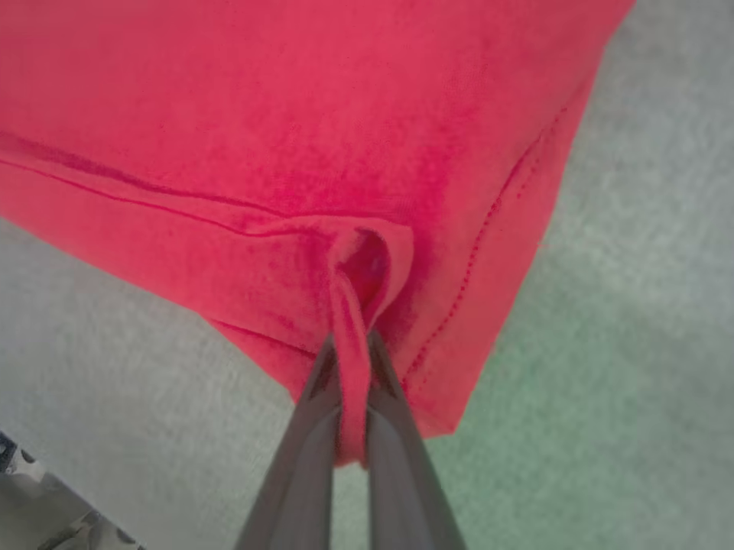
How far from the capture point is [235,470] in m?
0.131

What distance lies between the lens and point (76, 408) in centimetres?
14.0

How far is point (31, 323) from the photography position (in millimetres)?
137

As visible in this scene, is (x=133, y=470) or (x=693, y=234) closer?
(x=693, y=234)

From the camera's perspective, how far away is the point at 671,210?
10.4cm

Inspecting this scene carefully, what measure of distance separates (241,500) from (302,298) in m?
0.083

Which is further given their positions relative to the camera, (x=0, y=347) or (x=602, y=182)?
(x=0, y=347)

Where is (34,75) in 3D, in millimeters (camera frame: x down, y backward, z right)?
(-67, -115, -110)

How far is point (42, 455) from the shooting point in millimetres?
148

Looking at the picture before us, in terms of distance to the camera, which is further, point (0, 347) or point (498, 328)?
point (0, 347)

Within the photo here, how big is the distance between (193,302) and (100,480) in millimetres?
95

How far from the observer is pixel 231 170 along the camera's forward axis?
110 mm

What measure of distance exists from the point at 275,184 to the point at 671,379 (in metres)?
0.124

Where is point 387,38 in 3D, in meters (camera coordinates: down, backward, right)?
(-0.062, -0.099, 0.005)

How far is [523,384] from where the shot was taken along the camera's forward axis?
113 mm

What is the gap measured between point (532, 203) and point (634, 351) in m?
0.051

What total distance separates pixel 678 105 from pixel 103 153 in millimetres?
168

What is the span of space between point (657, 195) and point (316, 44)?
0.330ft

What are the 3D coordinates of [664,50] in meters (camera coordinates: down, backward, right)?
(-0.060, -0.102, 0.079)

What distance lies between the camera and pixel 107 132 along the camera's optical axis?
114mm

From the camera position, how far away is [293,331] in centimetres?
11.1
